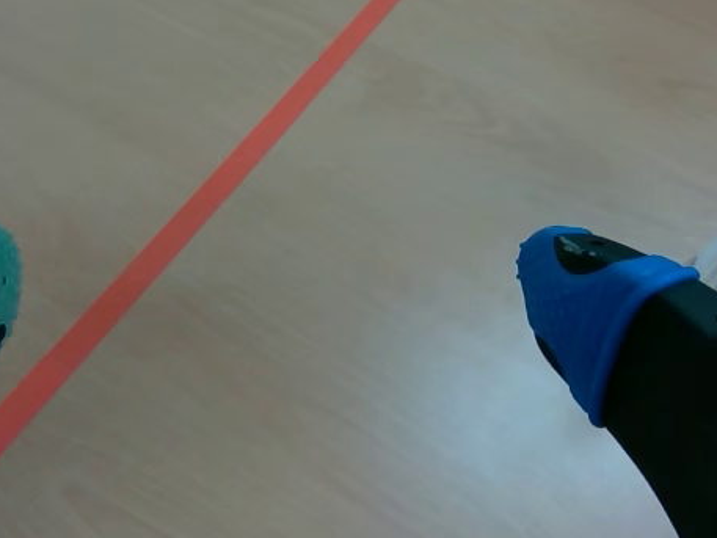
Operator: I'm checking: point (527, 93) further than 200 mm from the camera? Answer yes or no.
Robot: Yes
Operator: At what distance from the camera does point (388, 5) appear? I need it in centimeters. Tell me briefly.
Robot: The camera sees point (388, 5) at a depth of 48 cm.
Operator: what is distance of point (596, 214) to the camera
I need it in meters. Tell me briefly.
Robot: The z-distance from the camera to point (596, 214) is 0.40 m.
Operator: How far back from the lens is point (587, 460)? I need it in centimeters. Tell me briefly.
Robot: The depth of point (587, 460) is 33 cm.
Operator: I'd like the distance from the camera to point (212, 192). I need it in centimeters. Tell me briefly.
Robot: In this image, the depth of point (212, 192) is roughly 39 cm.
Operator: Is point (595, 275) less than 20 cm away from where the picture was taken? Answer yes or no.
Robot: Yes
